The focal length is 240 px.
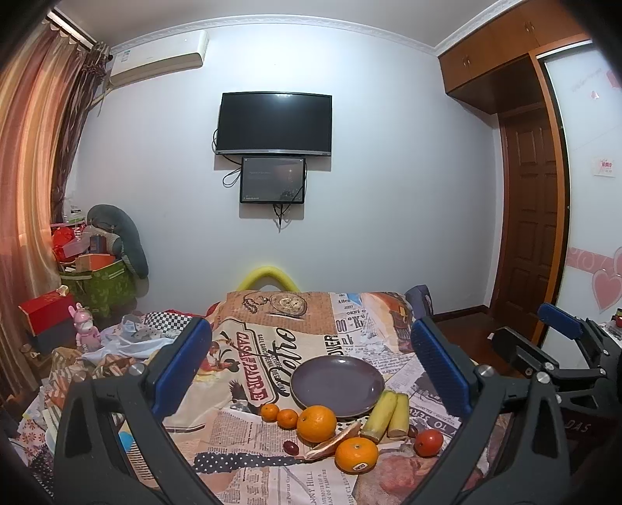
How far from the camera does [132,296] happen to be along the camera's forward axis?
1326 millimetres

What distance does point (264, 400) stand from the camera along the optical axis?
389 mm

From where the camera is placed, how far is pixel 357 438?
0.880 feet

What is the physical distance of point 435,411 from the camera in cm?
34.1

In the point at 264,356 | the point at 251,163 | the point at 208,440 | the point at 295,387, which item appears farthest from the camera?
the point at 251,163

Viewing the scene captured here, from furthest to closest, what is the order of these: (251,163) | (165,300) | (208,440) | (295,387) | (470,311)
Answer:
(470,311)
(165,300)
(251,163)
(295,387)
(208,440)

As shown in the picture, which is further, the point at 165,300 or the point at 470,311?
the point at 470,311

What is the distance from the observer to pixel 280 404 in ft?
1.250

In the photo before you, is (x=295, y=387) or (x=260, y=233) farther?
(x=260, y=233)

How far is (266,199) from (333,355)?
1.059m

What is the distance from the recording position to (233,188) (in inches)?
56.31

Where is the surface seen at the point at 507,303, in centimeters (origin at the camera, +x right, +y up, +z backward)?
(182.0, -49.7, -162.2)

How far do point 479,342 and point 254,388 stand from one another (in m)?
1.867

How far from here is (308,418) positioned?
301mm

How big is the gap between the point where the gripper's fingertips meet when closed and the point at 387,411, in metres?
0.338

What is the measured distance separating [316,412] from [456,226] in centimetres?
193.0

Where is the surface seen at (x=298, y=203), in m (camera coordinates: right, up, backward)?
(-0.079, 0.289, -1.442)

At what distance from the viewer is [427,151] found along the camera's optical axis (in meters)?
1.587

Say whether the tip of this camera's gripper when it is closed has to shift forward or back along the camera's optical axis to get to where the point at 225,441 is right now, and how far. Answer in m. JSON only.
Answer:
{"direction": "forward", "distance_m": 0.135}

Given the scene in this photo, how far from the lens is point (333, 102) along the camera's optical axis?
1.422m

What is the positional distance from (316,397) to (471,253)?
203.9cm

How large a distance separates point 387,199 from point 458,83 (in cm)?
122.8

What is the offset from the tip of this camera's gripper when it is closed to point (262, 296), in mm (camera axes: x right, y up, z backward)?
(-167, -122, -669)

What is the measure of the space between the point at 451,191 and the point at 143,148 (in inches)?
93.95

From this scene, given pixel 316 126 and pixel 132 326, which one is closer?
pixel 132 326

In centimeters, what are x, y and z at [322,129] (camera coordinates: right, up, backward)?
(6.6, 77.0, -138.6)

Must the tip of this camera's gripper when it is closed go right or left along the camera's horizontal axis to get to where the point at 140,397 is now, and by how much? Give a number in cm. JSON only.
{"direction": "left", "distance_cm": 5.3}
